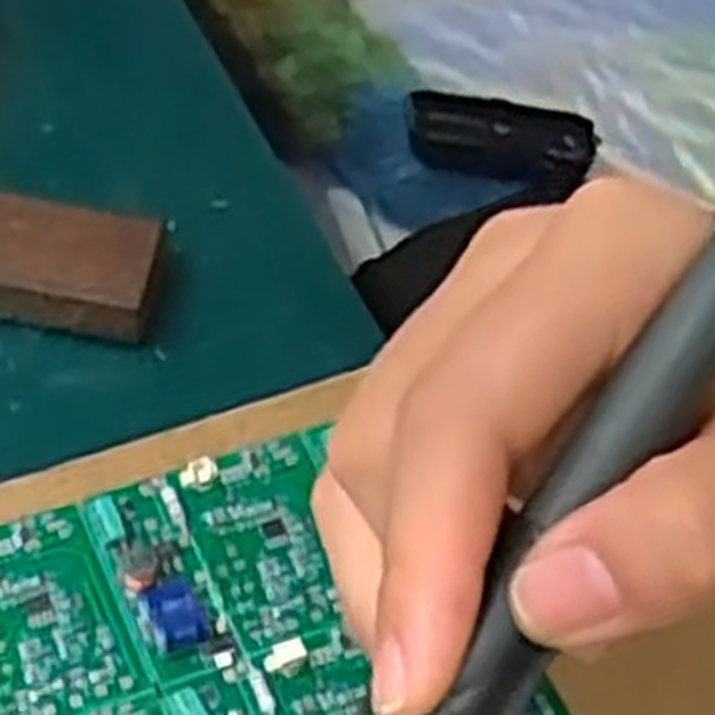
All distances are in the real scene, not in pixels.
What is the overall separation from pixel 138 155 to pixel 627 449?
22.4 cm

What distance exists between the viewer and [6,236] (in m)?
0.350

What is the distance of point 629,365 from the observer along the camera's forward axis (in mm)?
217

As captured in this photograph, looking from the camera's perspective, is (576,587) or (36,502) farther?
(36,502)

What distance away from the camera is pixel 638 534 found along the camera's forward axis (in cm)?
19.8

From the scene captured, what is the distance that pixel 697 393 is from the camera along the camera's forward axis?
21.5 centimetres

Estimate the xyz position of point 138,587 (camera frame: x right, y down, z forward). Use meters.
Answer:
(-0.043, 0.046, 0.276)

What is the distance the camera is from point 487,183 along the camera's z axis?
87.6 cm

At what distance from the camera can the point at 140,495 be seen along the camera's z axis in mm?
291

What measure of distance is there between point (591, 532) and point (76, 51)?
28.0 cm

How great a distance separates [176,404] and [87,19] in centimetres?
15.1

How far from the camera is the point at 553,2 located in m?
1.062

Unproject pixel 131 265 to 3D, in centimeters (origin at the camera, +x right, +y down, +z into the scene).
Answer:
(-5.5, -2.2, 34.7)

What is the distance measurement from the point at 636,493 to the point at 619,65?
0.861 meters

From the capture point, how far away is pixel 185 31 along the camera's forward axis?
44.6 cm

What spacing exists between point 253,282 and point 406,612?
17.9cm

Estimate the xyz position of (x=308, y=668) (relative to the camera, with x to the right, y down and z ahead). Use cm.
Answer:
(-0.9, 6.1, 27.3)

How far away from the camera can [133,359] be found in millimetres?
351

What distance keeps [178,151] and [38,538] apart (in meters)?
0.155
